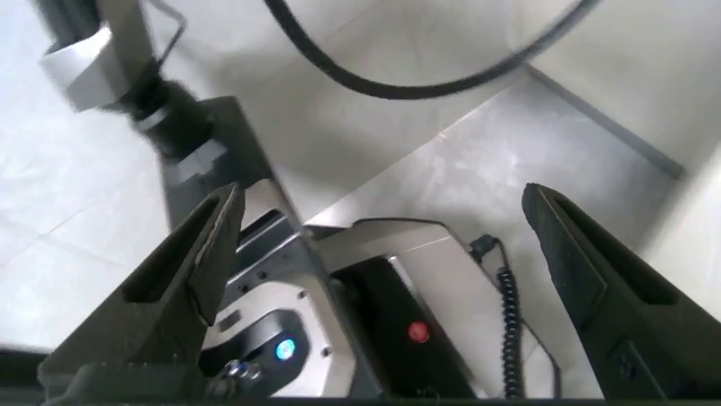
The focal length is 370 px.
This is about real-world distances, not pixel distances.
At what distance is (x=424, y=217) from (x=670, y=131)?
45.7 centimetres

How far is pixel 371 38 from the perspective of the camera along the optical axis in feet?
1.991

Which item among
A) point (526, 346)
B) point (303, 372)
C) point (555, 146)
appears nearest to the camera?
point (303, 372)

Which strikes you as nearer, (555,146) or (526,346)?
(526,346)

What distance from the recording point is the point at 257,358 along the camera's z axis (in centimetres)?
44.2

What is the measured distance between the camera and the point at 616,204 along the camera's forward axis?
71.1cm

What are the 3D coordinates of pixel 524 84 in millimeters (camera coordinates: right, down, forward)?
(394, -279, 870)

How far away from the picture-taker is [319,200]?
924 mm

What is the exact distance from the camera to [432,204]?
85.3cm

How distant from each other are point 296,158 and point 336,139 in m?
0.096

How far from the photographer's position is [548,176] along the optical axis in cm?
78.2

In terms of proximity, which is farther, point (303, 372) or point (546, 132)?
point (546, 132)

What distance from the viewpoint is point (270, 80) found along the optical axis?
66.7 cm

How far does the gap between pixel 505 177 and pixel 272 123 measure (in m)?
0.513

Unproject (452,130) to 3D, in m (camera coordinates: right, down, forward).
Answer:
(0.235, -0.178, 0.919)

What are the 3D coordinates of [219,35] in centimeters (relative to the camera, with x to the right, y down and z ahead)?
(-21.9, -26.2, 58.0)

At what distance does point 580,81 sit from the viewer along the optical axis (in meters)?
0.662

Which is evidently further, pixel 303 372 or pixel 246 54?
pixel 246 54

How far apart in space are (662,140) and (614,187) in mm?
166

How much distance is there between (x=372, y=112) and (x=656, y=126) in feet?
1.634

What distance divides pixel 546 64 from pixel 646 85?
0.217 meters

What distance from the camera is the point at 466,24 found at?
644 mm

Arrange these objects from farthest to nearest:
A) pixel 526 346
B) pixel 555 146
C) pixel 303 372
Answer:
pixel 555 146
pixel 526 346
pixel 303 372
